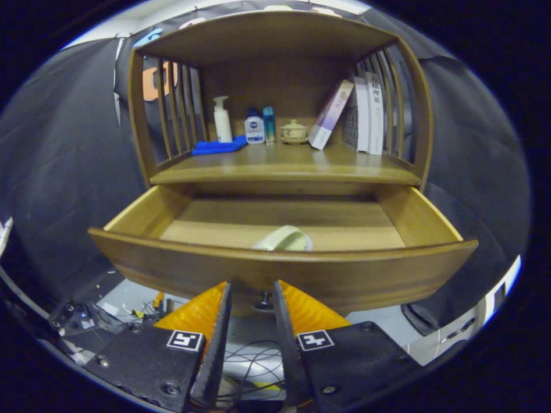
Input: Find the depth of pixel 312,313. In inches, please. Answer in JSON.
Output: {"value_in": 3.6}
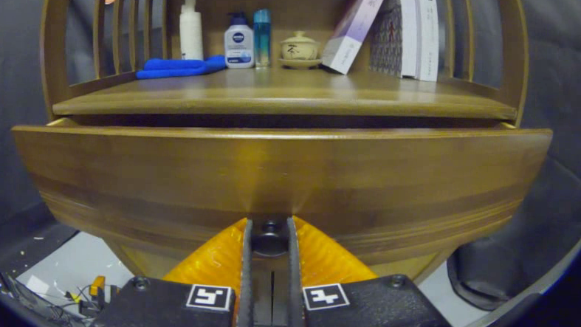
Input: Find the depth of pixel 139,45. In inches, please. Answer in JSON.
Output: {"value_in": 12.7}
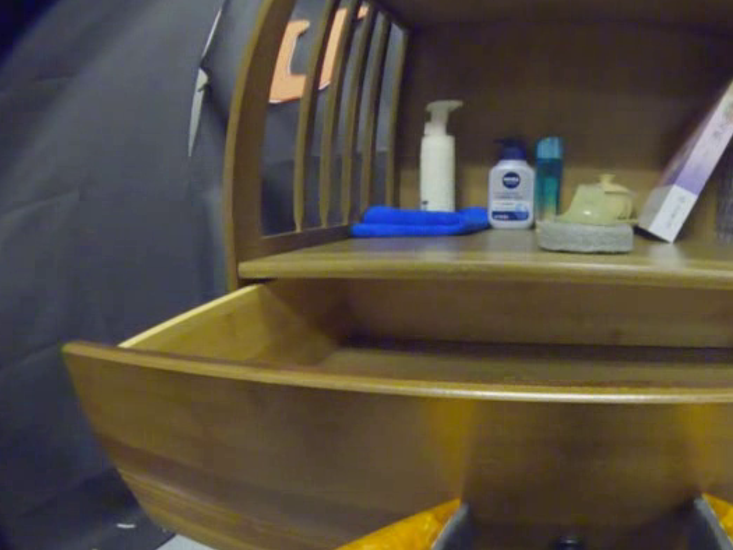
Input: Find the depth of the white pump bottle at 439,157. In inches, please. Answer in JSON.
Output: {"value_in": 22.0}
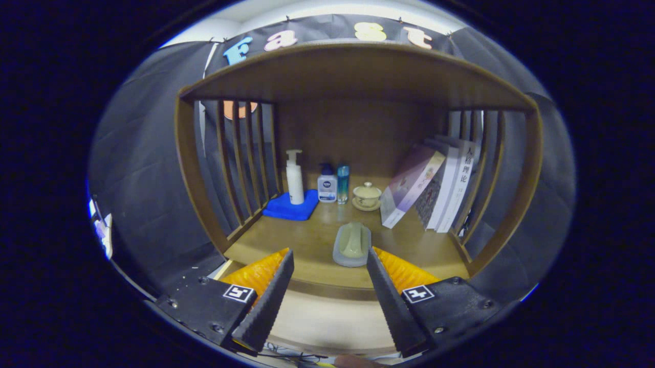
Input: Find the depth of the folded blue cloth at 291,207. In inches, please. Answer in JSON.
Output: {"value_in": 17.9}
